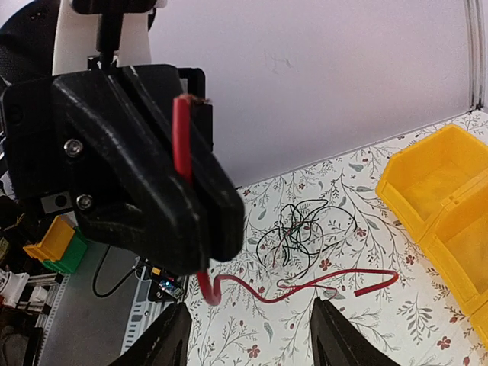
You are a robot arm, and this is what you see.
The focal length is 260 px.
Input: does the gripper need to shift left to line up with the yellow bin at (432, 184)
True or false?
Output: False.
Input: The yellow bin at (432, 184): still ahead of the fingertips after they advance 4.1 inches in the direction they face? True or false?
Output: True.
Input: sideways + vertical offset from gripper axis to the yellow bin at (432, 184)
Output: 12.3 inches to the right, 2.7 inches down.
